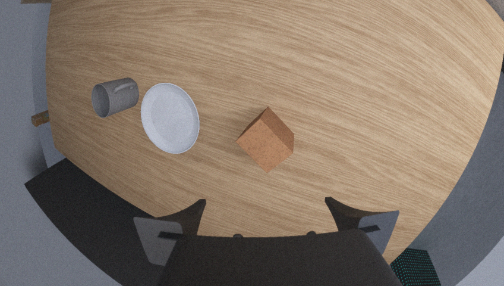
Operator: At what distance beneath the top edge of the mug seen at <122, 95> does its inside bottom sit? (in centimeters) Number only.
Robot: 9
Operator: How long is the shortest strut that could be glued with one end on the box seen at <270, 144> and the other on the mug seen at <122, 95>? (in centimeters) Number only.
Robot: 26
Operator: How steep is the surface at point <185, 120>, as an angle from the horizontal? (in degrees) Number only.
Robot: 0
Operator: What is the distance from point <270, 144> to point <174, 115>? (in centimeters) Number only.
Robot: 24
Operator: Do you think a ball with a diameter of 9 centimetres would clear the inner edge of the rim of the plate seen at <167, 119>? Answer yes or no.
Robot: yes
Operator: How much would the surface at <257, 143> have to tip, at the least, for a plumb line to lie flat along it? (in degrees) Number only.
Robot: 90
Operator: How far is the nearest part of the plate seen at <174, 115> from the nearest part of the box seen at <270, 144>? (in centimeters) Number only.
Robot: 10
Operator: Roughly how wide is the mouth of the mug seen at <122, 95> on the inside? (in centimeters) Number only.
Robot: 7
